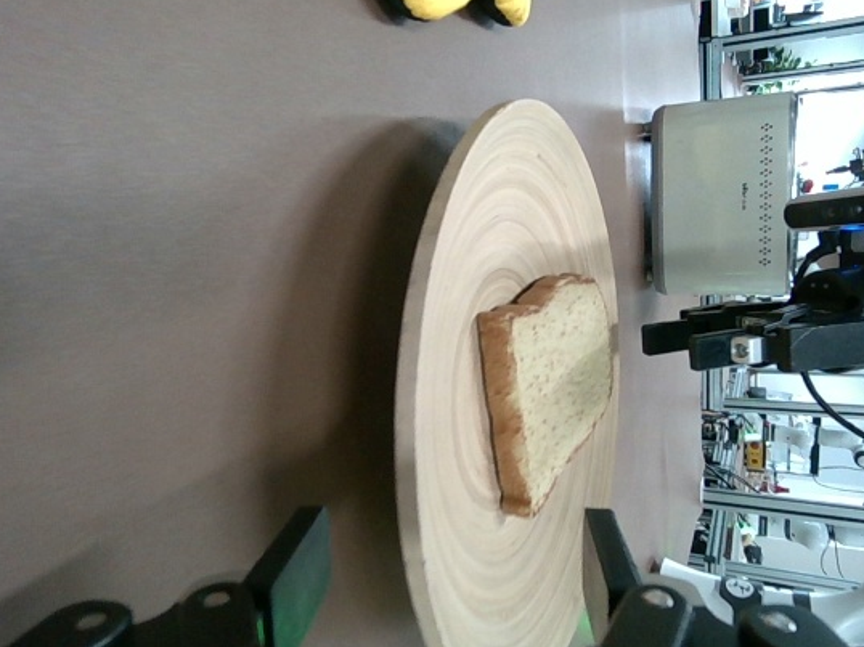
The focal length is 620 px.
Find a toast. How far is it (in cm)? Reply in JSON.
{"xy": [553, 382], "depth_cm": 36.4}
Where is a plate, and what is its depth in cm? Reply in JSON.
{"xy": [468, 334], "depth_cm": 31.0}
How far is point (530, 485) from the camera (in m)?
0.336
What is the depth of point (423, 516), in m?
0.207
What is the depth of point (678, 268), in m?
0.812
